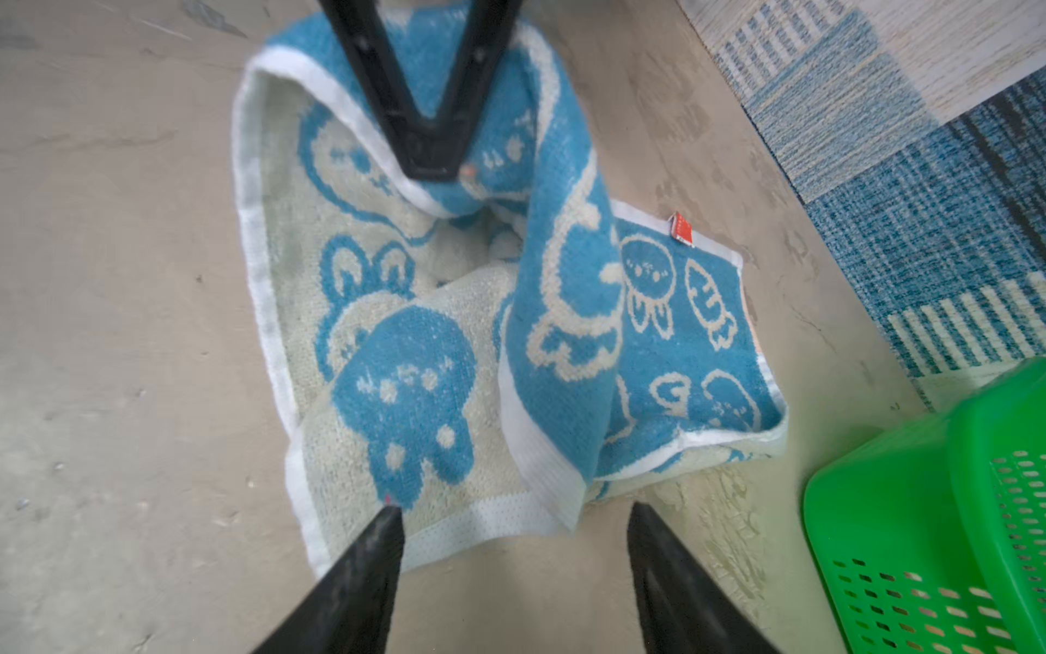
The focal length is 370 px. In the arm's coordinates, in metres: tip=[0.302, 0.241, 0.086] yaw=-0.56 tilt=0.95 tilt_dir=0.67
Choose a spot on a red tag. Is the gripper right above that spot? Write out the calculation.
Red tag: pixel (681, 232)
Going straight down, the gripper lands at: (447, 518)
Error right in the picture ≈ 0.160 m
Error up in the picture ≈ 0.171 m
Picture right, in the arm's axes = (cos(yaw), sin(yaw)) = (cos(-0.56), sin(-0.56)) = (0.847, -0.531)
Picture up, in the arm's axes = (-sin(yaw), cos(yaw)) = (0.531, 0.847)
Move = error right × picture right + error up × picture up = 0.160 × (0.847, -0.531) + 0.171 × (0.531, 0.847) = (0.226, 0.060) m
Target = tip + move = (0.302, 0.241) + (0.226, 0.060) = (0.528, 0.301) m
Distance to move = √(0.226² + 0.060²) = 0.234 m
Lined up (within 0.02 m)? 0.234 ≥ 0.02, so no
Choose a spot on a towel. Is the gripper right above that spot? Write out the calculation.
Towel: pixel (415, 280)
Going straight down, the gripper lands at: (447, 518)
Error right in the picture ≈ -0.025 m
Error up in the picture ≈ 0.086 m
Picture right, in the arm's axes = (cos(yaw), sin(yaw)) = (cos(-0.56), sin(-0.56)) = (0.847, -0.531)
Picture up, in the arm's axes = (-sin(yaw), cos(yaw)) = (0.531, 0.847)
Move = error right × picture right + error up × picture up = -0.025 × (0.847, -0.531) + 0.086 × (0.531, 0.847) = (0.024, 0.086) m
Target = tip + move = (0.302, 0.241) + (0.024, 0.086) = (0.326, 0.327) m
Distance to move = √(0.024² + 0.086²) = 0.089 m
Lined up (within 0.02 m)? 0.089 ≥ 0.02, so no
